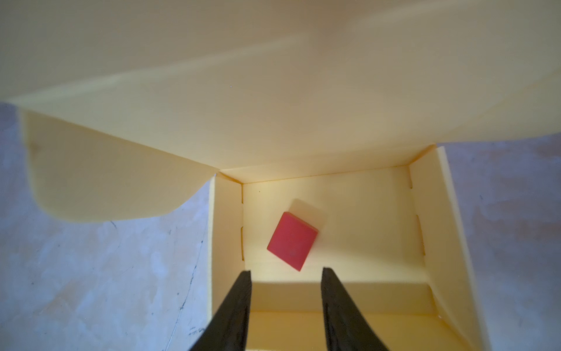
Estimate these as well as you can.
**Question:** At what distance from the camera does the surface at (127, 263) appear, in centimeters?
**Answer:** Roughly 19.3 centimeters from the viewpoint.

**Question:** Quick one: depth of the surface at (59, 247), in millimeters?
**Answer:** It's 214 millimeters away.

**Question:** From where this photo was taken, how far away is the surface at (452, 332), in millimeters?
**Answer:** Looks like 122 millimeters.

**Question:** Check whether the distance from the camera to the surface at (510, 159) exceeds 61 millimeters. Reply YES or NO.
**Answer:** YES

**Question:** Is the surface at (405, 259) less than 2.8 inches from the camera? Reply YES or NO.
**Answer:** NO

